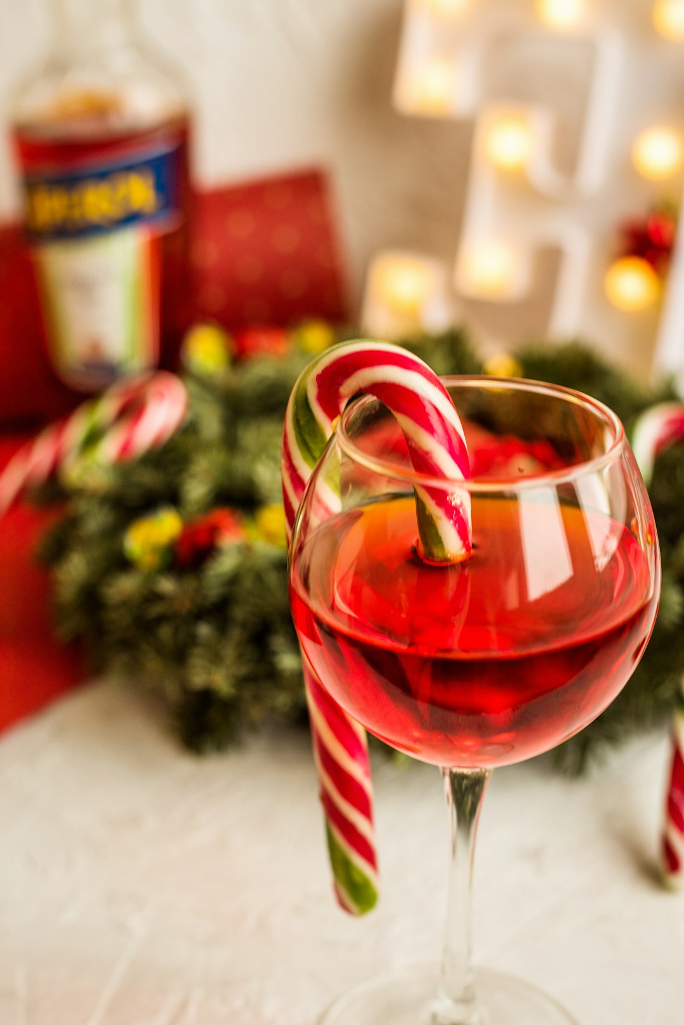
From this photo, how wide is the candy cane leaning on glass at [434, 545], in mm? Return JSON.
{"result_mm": 44}
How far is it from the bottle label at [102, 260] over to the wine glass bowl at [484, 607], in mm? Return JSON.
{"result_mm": 415}
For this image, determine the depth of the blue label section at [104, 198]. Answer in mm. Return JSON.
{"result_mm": 762}
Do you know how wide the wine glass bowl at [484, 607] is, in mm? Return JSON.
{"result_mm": 95}
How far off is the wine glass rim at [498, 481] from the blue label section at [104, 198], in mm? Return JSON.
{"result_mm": 413}
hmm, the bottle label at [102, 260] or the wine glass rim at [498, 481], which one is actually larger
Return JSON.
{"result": "bottle label"}
